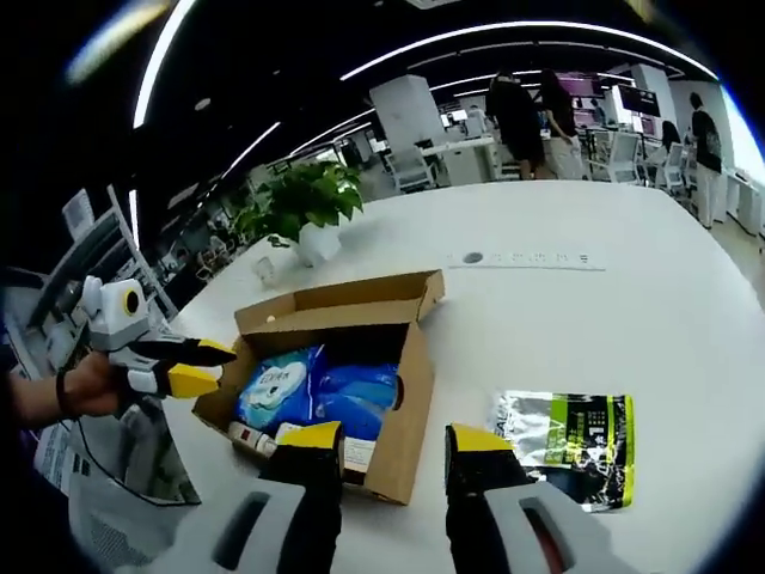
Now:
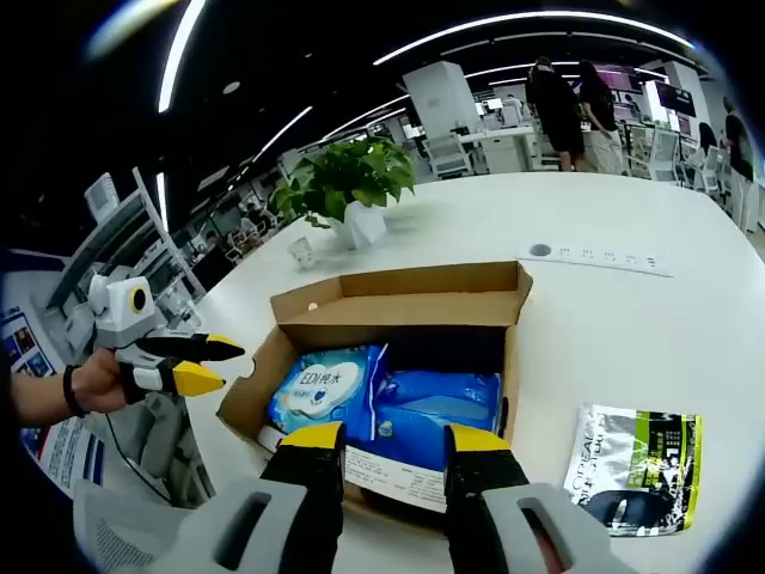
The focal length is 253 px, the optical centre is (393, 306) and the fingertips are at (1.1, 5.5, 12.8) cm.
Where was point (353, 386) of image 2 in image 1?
[298, 380]
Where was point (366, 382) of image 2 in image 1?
[306, 375]
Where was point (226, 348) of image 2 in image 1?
[216, 353]
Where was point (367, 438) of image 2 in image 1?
[306, 419]
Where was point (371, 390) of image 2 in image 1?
[309, 381]
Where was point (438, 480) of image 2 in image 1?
[359, 446]
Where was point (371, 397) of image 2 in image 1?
[309, 386]
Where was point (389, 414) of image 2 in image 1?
[323, 399]
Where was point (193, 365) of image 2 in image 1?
[187, 367]
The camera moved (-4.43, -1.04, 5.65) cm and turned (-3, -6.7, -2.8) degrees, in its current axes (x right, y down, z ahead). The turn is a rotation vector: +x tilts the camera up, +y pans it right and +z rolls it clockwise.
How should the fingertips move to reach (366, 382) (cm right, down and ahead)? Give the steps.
Match in image 1: (306, 375)
Lens distortion: too large to triangulate
Depth ~ 22.2 cm
Right of the camera ~ -2.5 cm
Down from the camera ~ 6.8 cm
From the fingertips = (right, down, depth) - fingertips = (-2.5, 6.8, 22.2) - (1.1, 5.5, 12.8) = (-3.6, 1.3, 9.4) cm
Between the fingers? no
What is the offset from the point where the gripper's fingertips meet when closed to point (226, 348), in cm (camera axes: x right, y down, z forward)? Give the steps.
Match in image 1: (216, 353)
Lens distortion: too large to triangulate
Depth ~ 23.2 cm
Right of the camera ~ -18.4 cm
Down from the camera ~ 4.6 cm
From the fingertips = (right, down, depth) - fingertips = (-18.4, 4.6, 23.2) - (1.1, 5.5, 12.8) = (-19.5, -0.9, 10.4) cm
Between the fingers? no
